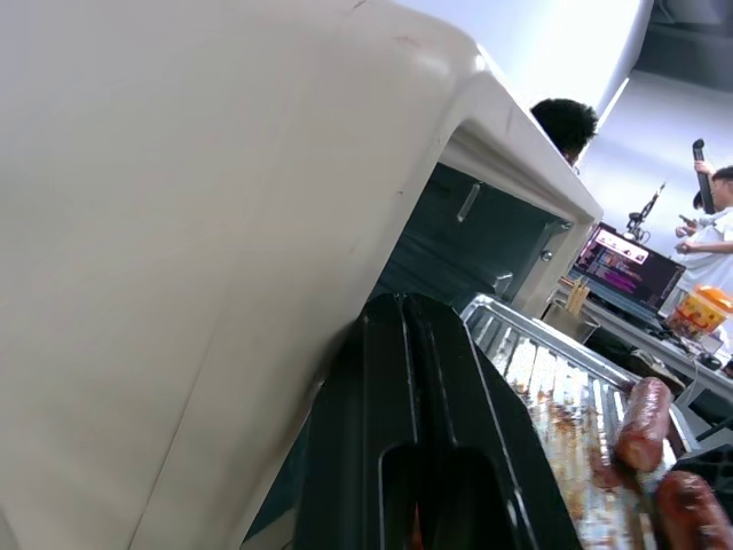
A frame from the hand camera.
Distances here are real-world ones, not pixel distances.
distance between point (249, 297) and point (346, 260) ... 1.8 centimeters
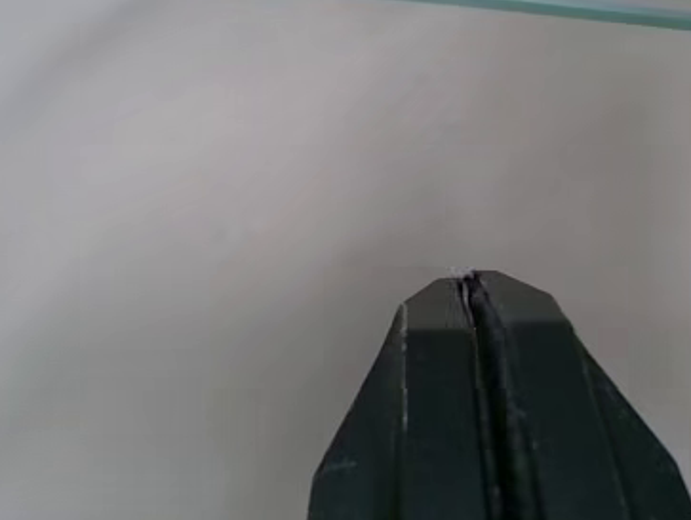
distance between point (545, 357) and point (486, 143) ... 5.3 centimeters
